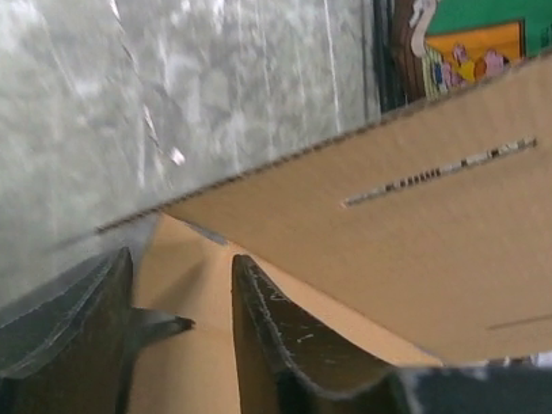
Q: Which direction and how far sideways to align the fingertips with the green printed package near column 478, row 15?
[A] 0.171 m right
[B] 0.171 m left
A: A
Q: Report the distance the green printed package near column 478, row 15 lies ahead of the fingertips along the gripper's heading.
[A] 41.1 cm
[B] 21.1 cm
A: B
